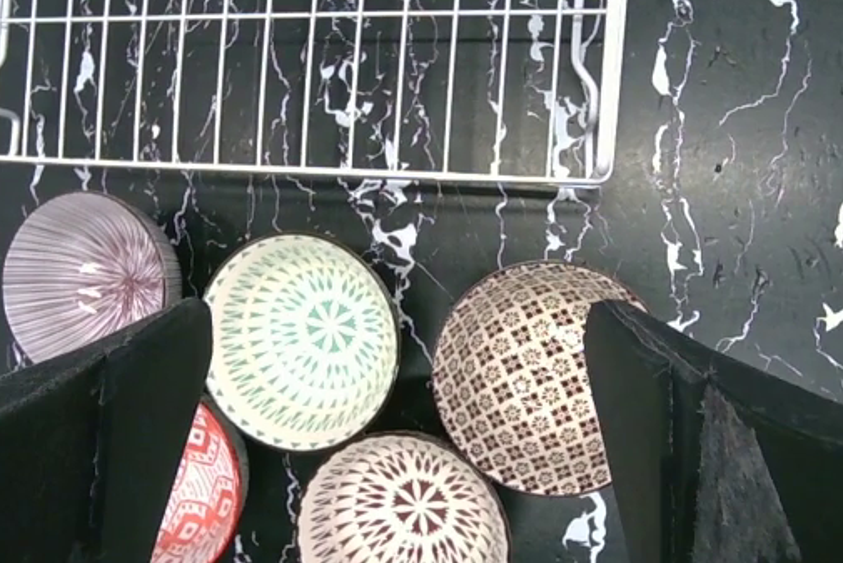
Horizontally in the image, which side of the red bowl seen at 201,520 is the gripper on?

Right.

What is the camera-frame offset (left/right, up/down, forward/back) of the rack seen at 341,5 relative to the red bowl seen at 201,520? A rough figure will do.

88 millimetres to the right, 316 millimetres up, 6 millimetres back.

